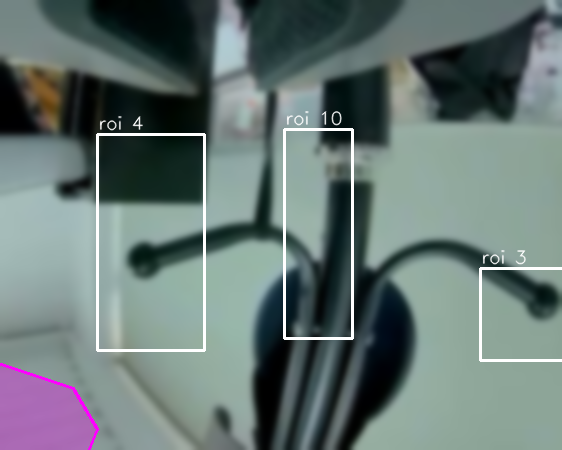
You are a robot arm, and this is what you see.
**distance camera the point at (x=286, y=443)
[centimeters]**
20

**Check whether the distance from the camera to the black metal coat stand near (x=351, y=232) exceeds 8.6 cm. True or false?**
True.

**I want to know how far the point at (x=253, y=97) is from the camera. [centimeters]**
107

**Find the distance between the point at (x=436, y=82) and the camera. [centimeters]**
59

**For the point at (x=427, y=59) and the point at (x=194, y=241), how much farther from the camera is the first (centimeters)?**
43

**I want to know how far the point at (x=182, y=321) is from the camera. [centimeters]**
135

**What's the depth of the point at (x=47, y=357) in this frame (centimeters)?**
203

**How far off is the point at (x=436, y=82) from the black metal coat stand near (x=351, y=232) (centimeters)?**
66

